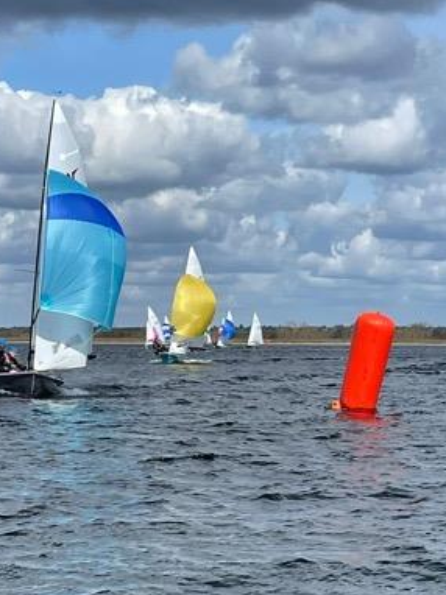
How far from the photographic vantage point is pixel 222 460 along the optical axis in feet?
96.2

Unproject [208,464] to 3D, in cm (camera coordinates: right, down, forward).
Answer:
(-32, 367, 2821)

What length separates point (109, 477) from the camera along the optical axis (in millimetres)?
25276

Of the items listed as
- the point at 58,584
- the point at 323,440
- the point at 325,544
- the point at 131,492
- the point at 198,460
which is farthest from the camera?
the point at 323,440

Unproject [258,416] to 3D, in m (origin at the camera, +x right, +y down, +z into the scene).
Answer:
(1.24, 4.20, 45.56)

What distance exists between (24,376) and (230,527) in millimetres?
27927

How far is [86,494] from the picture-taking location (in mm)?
22499

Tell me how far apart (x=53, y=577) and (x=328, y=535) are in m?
4.99

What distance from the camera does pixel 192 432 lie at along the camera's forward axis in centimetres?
3764

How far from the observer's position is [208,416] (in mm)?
44951

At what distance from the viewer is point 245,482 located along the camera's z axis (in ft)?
81.7

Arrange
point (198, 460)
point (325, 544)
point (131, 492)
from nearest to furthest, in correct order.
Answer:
point (325, 544), point (131, 492), point (198, 460)

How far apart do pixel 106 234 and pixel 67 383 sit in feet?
58.2

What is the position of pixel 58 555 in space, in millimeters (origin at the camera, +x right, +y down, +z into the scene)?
(-2032, 3190, 15794)

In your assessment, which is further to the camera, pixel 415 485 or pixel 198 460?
pixel 198 460

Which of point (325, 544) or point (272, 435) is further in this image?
point (272, 435)

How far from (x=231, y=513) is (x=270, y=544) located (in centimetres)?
344

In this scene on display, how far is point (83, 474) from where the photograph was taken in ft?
84.2

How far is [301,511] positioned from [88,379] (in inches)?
2098

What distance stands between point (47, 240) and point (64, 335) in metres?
3.57

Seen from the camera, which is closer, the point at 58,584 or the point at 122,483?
the point at 58,584

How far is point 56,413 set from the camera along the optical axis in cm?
4214

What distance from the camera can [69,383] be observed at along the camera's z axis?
6457 cm
